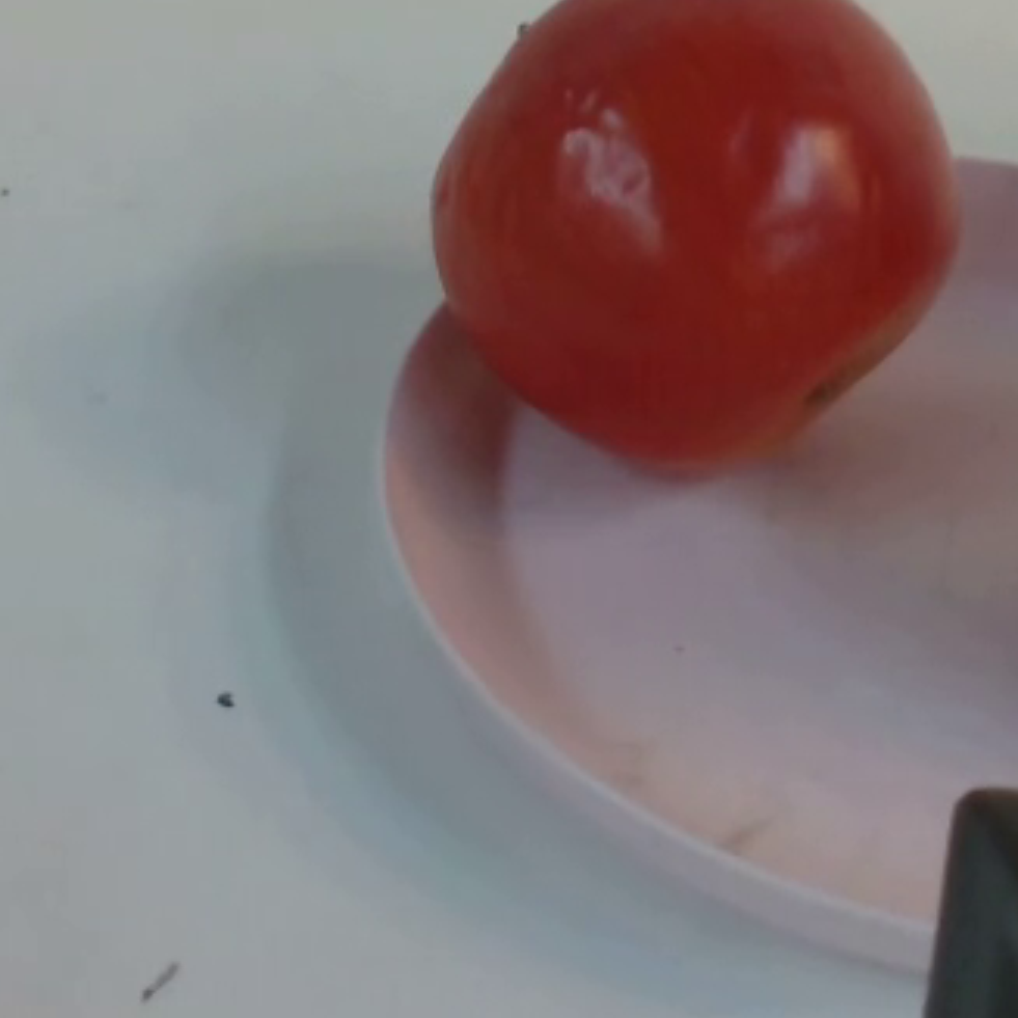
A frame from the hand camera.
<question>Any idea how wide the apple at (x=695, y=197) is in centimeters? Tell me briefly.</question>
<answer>7.7 centimeters wide.</answer>
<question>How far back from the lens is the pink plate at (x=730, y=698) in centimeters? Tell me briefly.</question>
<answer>About 28.7 centimeters from the camera.</answer>
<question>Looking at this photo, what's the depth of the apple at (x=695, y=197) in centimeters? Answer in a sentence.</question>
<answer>The depth is 27.3 centimeters.</answer>
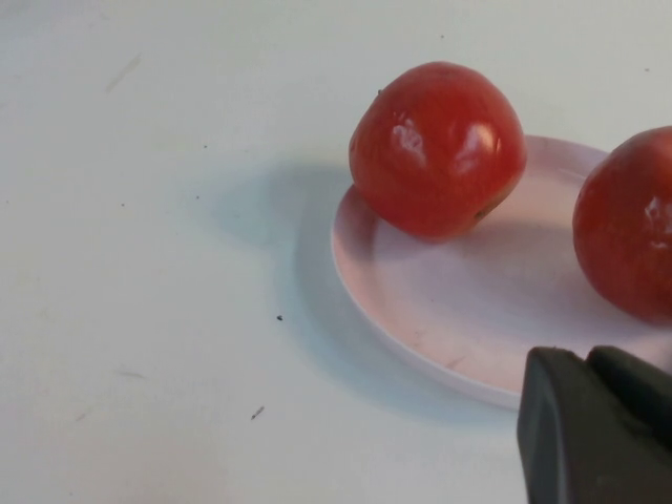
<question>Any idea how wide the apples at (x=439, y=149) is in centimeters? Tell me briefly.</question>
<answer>7.7 centimeters wide.</answer>
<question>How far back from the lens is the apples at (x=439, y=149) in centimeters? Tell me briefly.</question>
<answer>About 27.4 centimeters from the camera.</answer>
